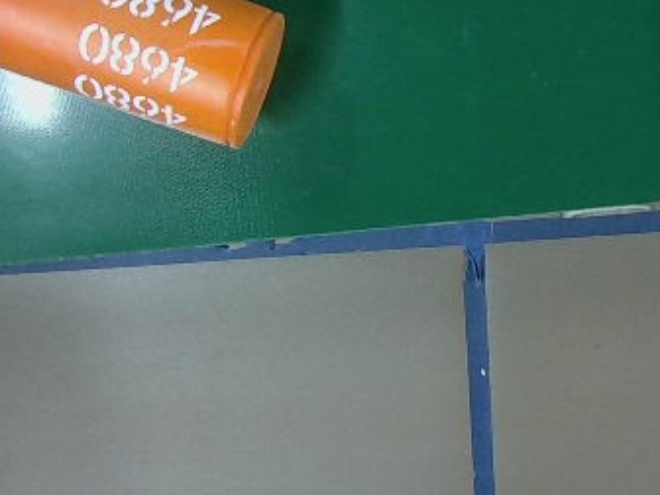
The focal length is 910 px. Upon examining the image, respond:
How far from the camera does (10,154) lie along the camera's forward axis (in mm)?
338

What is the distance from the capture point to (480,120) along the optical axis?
1.027 ft

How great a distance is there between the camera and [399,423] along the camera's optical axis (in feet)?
1.436

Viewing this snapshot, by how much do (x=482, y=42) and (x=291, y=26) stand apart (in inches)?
2.56

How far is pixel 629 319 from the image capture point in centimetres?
40.6

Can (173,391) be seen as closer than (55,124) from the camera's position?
No

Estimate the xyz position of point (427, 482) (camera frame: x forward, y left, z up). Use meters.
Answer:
(0.448, -0.047, -0.114)

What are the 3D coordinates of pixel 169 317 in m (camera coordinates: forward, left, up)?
(0.431, 0.072, -0.031)

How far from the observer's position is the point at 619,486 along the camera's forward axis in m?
0.437

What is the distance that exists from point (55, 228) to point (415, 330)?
6.39 inches

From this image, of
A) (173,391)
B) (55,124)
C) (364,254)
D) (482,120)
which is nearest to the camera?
(482,120)

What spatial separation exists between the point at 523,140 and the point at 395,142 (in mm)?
45

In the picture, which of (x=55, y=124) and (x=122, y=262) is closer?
(x=55, y=124)

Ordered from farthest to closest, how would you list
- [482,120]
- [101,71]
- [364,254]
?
1. [364,254]
2. [482,120]
3. [101,71]

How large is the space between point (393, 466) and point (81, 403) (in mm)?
150

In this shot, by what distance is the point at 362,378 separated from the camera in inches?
16.98

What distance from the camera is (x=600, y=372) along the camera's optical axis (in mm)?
417

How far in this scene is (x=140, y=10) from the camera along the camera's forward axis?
0.287 m

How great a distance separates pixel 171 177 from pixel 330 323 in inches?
4.76

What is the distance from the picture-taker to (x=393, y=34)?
0.307m

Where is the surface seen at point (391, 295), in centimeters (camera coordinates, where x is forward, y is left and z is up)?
(41.5, -2.8, -2.2)

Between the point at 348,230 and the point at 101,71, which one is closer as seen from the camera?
the point at 101,71

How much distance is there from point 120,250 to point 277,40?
0.329 feet
